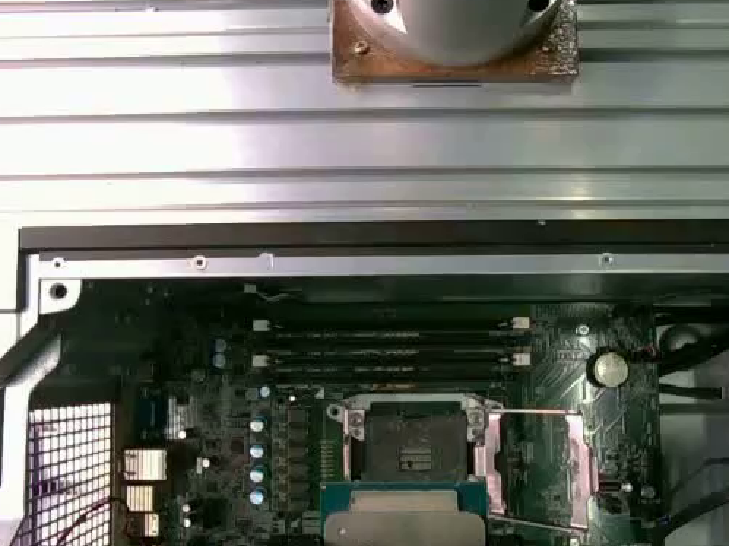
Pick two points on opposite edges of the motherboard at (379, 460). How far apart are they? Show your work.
Actual size ≈ 30.1 cm
Endpoints: (126, 458), (659, 464)
Apparent size = √((659 − 126)² + (464 − 458)²) = 533 px
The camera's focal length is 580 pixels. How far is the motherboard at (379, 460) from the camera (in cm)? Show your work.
Distance from the camera = focal length × actual size / apparent size = 580 × 30.1 / 533 = 32.8 cm
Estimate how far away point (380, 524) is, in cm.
15.3
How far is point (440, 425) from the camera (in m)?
0.337
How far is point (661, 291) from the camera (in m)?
0.302
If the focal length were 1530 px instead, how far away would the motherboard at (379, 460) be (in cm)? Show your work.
Distance from the camera = focal length × actual size / apparent size = 1530 × 30.1 / 533 = 86.4 cm
